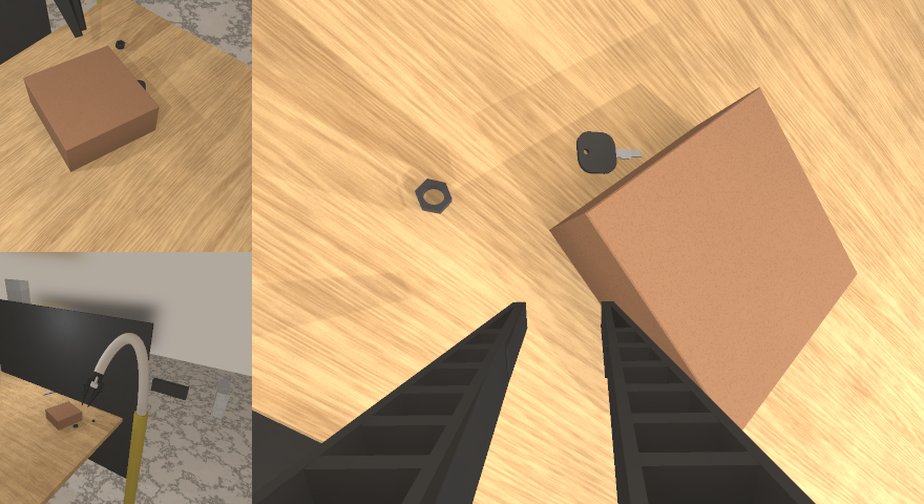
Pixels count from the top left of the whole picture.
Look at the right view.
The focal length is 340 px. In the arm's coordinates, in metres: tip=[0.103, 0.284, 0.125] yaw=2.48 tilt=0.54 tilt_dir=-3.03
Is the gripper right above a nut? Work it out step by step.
Nut: pixel (436, 186)
Going straight down, the gripper lands at: (527, 305)
Error right in the picture ≈ -0.052 m
Error up in the picture ≈ 0.065 m
Picture right, in the arm's axes = (cos(yaw), sin(yaw)) = (cos(2.48), sin(2.48)) = (-0.789, 0.614)
Picture up, in the arm's axes = (-sin(yaw), cos(yaw)) = (-0.614, -0.789)
Move = error right × picture right + error up × picture up = -0.052 × (-0.789, 0.614) + 0.065 × (-0.614, -0.789) = (0.001, -0.083) m
Target = tip + move = (0.103, 0.284) + (0.001, -0.083) = (0.104, 0.201) m
Length of the move = √(0.001² + (-0.083)²) = 0.083 m
Lined up (within 0.02 m)? 0.083 ≥ 0.02, so no
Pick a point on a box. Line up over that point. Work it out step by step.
Box: pixel (717, 253)
Going straight down, the gripper lands at: (527, 305)
Error right in the picture ≈ 0.092 m
Error up in the picture ≈ 0.028 m
Picture right, in the arm's axes = (cos(yaw), sin(yaw)) = (cos(2.48), sin(2.48)) = (-0.789, 0.614)
Picture up, in the arm's axes = (-sin(yaw), cos(yaw)) = (-0.614, -0.789)
Move = error right × picture right + error up × picture up = 0.092 × (-0.789, 0.614) + 0.028 × (-0.614, -0.789) = (-0.090, 0.034) m
Target = tip + move = (0.103, 0.284) + (-0.090, 0.034) = (0.013, 0.318) m
Length of the move = √((-0.090)² + 0.034²) = 0.096 m
Lined up before moving (within 0.02 m)? 0.096 ≥ 0.02, so no
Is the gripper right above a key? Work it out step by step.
Key: pixel (600, 152)
Going straight down, the gripper lands at: (527, 305)
Error right in the picture ≈ 0.049 m
Error up in the picture ≈ 0.100 m
Picture right, in the arm's axes = (cos(yaw), sin(yaw)) = (cos(2.48), sin(2.48)) = (-0.789, 0.614)
Picture up, in the arm's axes = (-sin(yaw), cos(yaw)) = (-0.614, -0.789)
Move = error right × picture right + error up × picture up = 0.049 × (-0.789, 0.614) + 0.100 × (-0.614, -0.789) = (-0.100, -0.049) m
Target = tip + move = (0.103, 0.284) + (-0.100, -0.049) = (0.003, 0.235) m
Length of the move = √((-0.100)² + (-0.049)²) = 0.111 m
Lined up (within 0.02 m)? 0.111 ≥ 0.02, so no
